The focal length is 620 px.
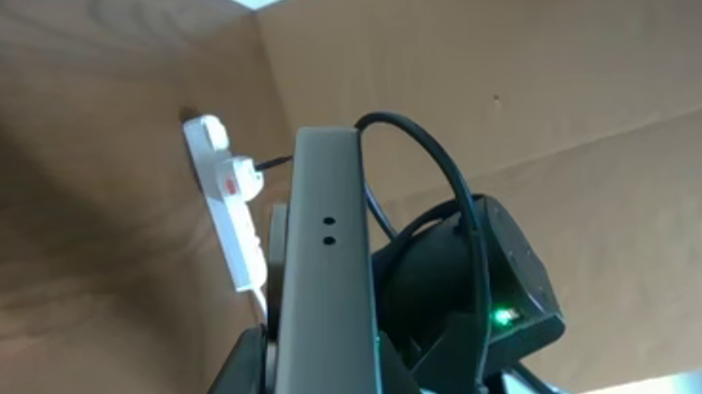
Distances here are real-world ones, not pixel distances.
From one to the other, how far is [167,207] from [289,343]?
574mm

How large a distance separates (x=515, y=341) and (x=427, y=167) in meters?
0.820

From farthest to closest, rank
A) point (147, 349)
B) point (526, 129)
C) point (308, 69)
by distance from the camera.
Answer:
1. point (308, 69)
2. point (526, 129)
3. point (147, 349)

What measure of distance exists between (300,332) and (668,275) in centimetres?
108.0

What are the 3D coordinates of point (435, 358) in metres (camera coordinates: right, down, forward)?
(0.034, 0.065, 0.258)

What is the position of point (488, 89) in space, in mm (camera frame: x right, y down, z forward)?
(232, -183, 1042)

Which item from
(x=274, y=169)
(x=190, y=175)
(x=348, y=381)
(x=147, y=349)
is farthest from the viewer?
(x=274, y=169)

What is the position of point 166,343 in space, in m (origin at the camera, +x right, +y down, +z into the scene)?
(-0.165, 0.130, 0.556)

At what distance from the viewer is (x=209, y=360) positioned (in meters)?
0.619

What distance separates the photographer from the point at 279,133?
1077 mm

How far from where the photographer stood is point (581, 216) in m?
1.038

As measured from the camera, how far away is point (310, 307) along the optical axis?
8.5 centimetres

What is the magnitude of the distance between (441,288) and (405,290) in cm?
1.6

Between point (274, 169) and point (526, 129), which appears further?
point (526, 129)

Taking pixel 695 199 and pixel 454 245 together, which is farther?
pixel 695 199

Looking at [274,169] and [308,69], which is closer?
[274,169]

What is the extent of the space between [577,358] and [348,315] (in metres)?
1.084

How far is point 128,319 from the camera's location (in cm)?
50.9

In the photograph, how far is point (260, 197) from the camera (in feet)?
2.915

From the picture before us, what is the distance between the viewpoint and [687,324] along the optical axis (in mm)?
1025

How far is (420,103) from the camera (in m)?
1.070

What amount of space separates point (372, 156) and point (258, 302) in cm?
41.7

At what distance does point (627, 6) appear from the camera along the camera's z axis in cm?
97.8
